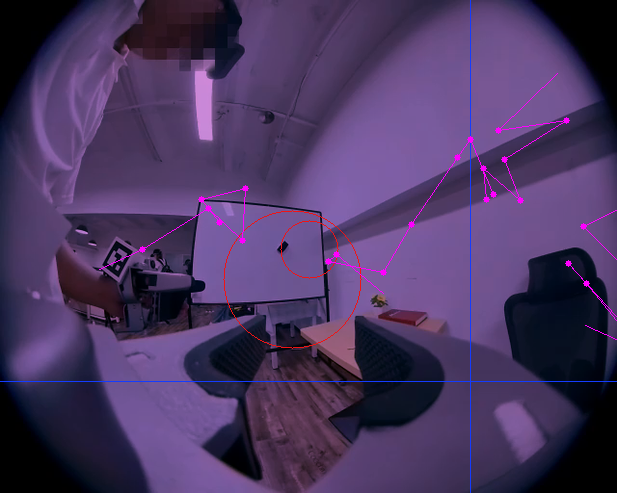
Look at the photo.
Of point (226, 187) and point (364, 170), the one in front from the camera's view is point (364, 170).
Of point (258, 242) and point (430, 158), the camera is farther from point (258, 242).
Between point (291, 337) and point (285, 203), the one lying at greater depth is point (285, 203).
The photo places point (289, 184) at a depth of 2.7 meters.
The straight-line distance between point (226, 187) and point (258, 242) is 2.3 meters.
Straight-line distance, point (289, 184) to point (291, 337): 2.8 meters.
